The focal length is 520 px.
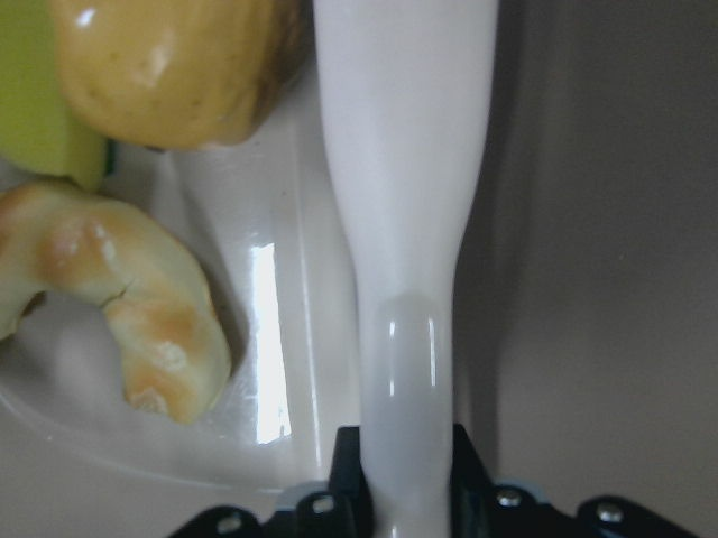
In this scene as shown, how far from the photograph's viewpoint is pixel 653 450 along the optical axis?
18.6 cm

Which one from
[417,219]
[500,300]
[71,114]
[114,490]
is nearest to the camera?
[417,219]

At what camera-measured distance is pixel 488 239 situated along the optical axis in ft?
0.57

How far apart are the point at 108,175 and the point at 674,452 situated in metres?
0.22

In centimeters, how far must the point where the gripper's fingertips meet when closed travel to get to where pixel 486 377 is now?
4.5

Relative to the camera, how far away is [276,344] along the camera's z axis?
18.4 centimetres

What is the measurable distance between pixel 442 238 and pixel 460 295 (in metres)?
0.06

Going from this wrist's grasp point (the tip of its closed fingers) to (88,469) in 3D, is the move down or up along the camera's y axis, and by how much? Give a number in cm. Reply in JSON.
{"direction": "down", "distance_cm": 2.0}

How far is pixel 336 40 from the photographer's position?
111 mm

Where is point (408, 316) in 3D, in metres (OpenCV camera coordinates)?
(0.011, 0.011, 0.123)

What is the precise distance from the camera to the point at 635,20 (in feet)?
0.51

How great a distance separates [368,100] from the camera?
4.48 inches

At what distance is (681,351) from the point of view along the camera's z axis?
17.7cm

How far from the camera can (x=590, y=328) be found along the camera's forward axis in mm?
178

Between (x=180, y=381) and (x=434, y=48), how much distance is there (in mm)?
126

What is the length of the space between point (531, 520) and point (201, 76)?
0.13 metres

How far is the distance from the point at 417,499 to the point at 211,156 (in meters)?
0.12

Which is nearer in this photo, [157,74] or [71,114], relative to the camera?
[157,74]

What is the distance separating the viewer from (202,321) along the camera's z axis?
17.1 centimetres

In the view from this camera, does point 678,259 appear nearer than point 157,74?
No

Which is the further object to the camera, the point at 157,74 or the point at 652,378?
the point at 652,378

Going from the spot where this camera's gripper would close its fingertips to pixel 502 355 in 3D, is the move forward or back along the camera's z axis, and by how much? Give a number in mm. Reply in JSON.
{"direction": "forward", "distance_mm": 22}

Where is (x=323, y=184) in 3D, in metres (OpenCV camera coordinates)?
(-0.012, -0.028, 0.171)

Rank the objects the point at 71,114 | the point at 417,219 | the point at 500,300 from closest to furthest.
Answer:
the point at 417,219 → the point at 71,114 → the point at 500,300

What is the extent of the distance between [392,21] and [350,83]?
1.5cm

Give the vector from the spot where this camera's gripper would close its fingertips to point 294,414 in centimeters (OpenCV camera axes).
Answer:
(-3.6, -0.6, 2.8)

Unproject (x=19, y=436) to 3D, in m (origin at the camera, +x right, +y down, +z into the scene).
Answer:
(-0.133, 0.065, 0.202)
